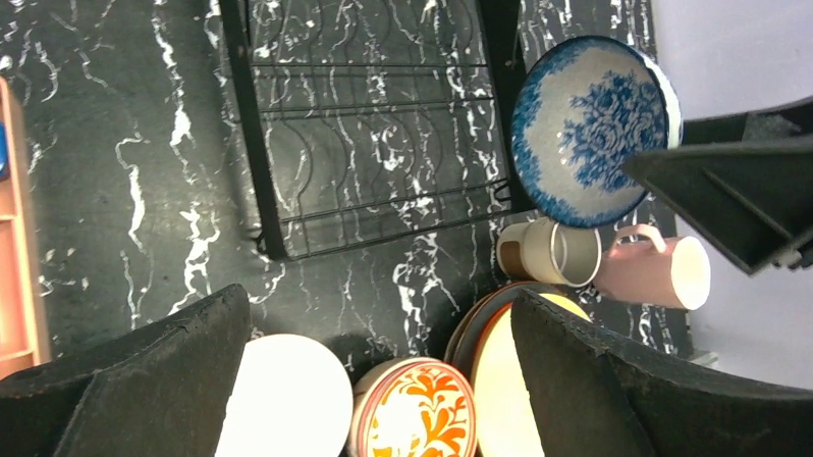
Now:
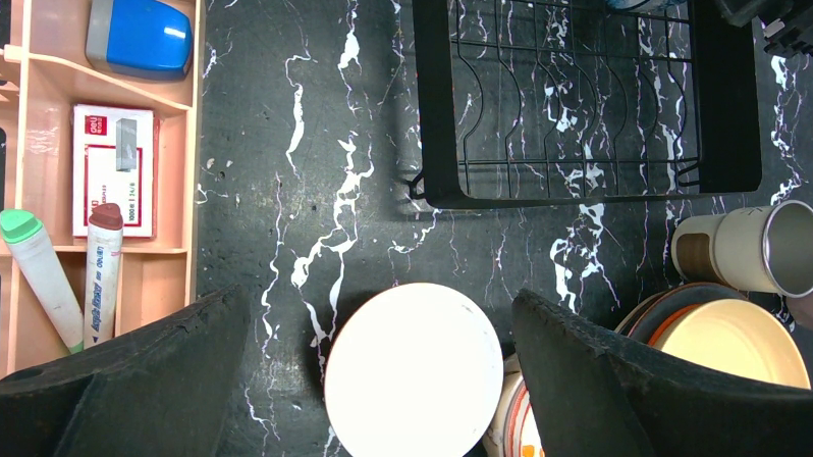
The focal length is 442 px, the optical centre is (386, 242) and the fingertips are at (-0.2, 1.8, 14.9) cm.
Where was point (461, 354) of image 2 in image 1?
[313, 389]
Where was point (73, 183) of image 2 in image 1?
out of view
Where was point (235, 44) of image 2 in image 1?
[60, 136]
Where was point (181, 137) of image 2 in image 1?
[10, 243]
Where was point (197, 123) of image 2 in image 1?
[26, 224]
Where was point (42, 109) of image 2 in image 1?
out of view
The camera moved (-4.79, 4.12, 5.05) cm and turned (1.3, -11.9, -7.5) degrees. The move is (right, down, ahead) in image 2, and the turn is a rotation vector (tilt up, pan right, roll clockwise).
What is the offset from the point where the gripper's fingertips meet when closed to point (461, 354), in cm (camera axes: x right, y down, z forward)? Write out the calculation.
Same point in image 1: (313, 389)
Lens distortion: small
Without the rotation = (313, 389) rotated by (-1.3, 11.9, 7.5) degrees = (386, 393)
Parallax in x = 386 - 461 = -75 px
Pixels from centre = 386 - 386 = 0 px
Depth = (focal length × move right - pixels from centre × move ahead) / parallax = (442 × (-4.79) - 0 × 5.05) / (-75) = (-2117.18 - 0) / (-75) = -2117.18 / (-75) = 28.2 cm
Right of the camera = (x - centre x) × depth / focal length = (461 - 386) × 28.2 / 442 = 4.8 cm
Down from the camera = (y - centre y) × depth / focal length = (354 - 242) × 28.2 / 442 = 7.1 cm
Offset = (right, down, depth) - fingertips = (4.8, 7.1, 28.2) - (-0.2, 1.8, 14.9) = (5.0, 5.3, 13.3) cm
Between the fingers? no
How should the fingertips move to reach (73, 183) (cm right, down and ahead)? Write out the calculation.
Same point in image 1: out of view, so can't triangulate
Depth by eye ≈ 22.3 cm
Right of the camera ≈ -16.0 cm
Down from the camera ≈ -3.1 cm
Offset = (right, down, depth) - fingertips = (-16.0, -3.1, 22.3) - (-0.2, 1.8, 14.9) = (-15.8, -4.9, 7.4) cm
Between the fingers? no
